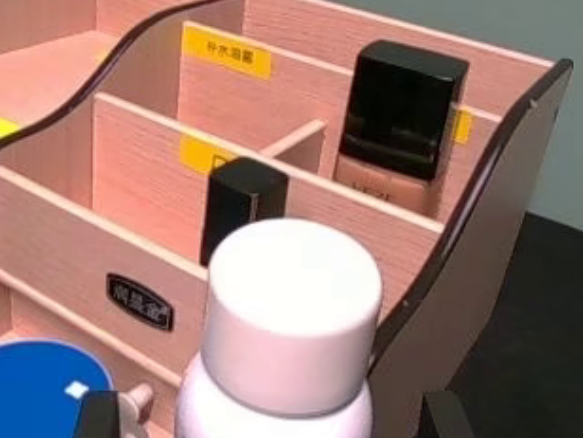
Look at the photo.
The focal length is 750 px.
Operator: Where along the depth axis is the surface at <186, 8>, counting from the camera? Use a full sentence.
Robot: Judging by eye, the surface at <186, 8> is 0.346 m from the camera.
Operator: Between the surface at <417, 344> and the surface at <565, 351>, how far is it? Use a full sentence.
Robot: The surface at <565, 351> and the surface at <417, 344> are 0.162 m apart.
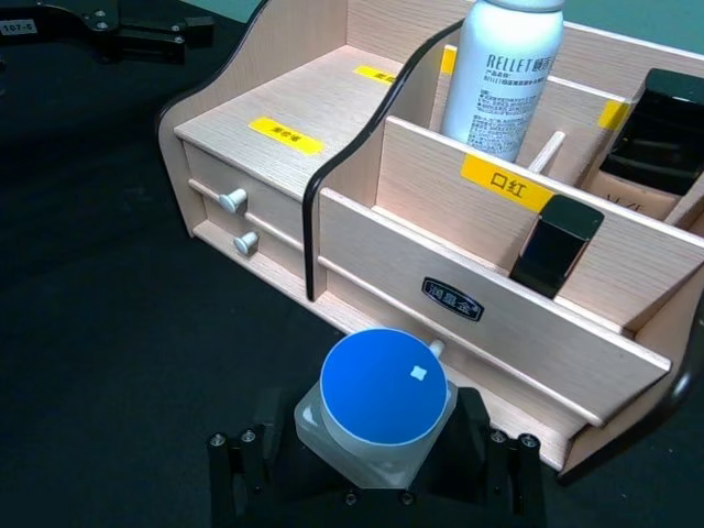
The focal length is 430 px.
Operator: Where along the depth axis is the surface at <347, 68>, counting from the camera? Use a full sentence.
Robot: Judging by eye, the surface at <347, 68> is 0.320 m from the camera.
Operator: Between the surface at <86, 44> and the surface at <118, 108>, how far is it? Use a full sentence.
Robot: The surface at <118, 108> and the surface at <86, 44> are 0.176 m apart.
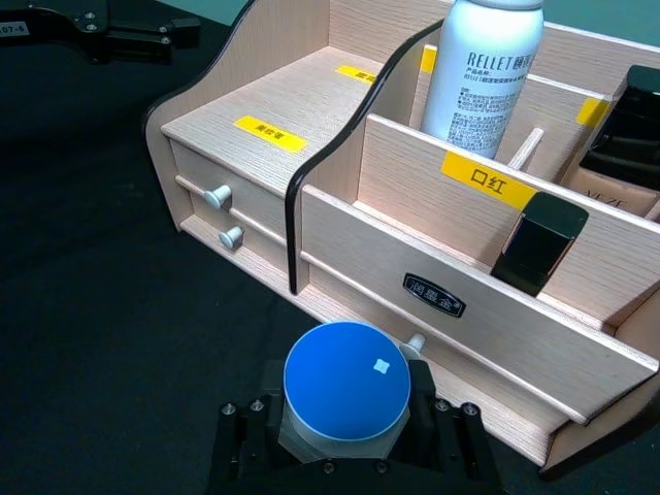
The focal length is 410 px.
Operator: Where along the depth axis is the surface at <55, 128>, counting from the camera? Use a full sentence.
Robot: Judging by eye, the surface at <55, 128> is 0.390 m from the camera.
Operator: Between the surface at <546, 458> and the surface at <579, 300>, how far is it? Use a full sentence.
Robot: The surface at <579, 300> and the surface at <546, 458> are 0.079 m apart.
